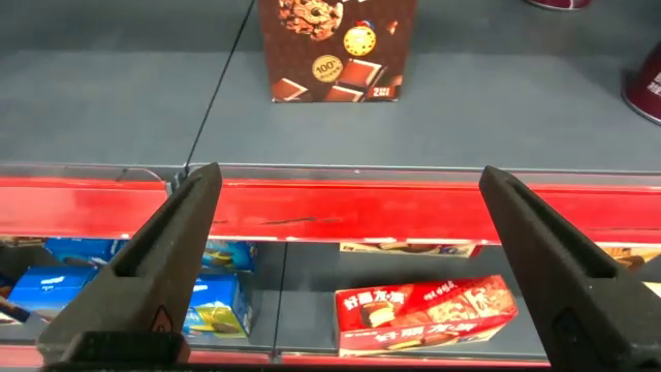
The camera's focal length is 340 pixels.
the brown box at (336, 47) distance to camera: 20.5 centimeters.
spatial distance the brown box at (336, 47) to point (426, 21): 14.7 centimeters.
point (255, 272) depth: 55.1 centimeters.
